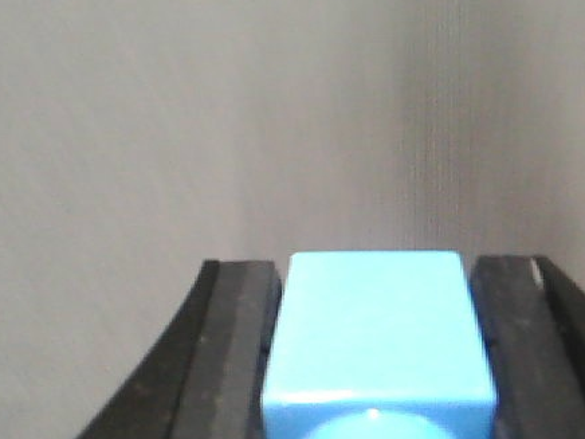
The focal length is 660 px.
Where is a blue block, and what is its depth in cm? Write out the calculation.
Location: (381, 330)
Opposite edges: (267, 361), (489, 361)
Size in the image = 489 − 267 = 222 px
Physical size ≈ 2.8 cm
Depth = focal length × physical size / size in the image = 660 × 2.8 / 222 = 8.3 cm
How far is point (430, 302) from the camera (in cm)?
9.4
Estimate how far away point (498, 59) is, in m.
0.291
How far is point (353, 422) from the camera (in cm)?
7.8
